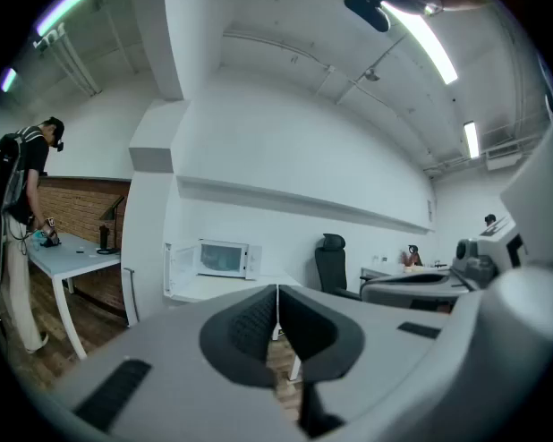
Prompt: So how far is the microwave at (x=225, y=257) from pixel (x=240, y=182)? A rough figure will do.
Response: 60 cm

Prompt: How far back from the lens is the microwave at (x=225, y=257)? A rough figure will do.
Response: 90 cm

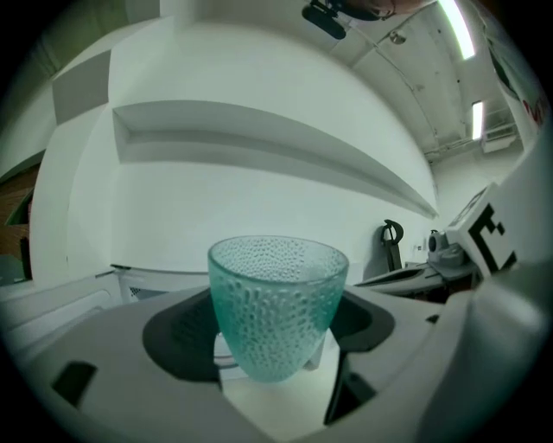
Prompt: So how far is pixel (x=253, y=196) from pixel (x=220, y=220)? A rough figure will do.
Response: 15 cm

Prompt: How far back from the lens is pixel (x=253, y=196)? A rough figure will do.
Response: 49 cm

